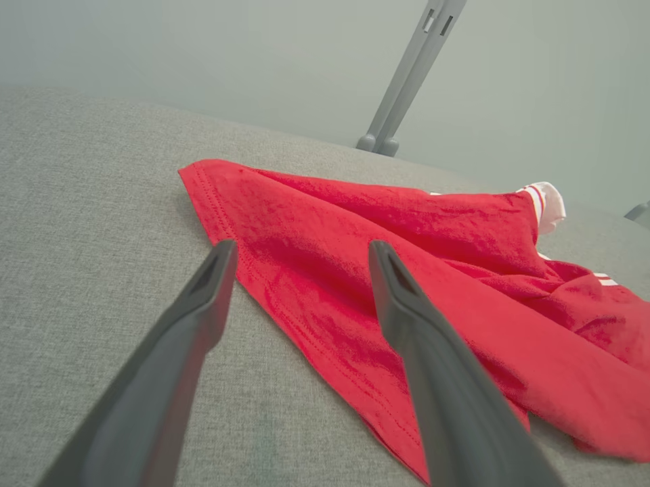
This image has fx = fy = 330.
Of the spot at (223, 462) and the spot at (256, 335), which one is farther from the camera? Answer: the spot at (256, 335)
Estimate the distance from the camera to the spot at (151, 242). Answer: 20.6 cm
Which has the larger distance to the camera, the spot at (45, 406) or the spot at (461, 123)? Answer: the spot at (461, 123)
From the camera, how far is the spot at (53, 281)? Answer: 16.9 cm
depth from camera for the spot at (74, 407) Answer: 13.9 cm
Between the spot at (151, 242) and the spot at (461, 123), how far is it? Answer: 71.5 cm
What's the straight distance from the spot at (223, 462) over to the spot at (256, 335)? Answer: 6.4 cm
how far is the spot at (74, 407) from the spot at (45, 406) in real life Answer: 1.3 cm
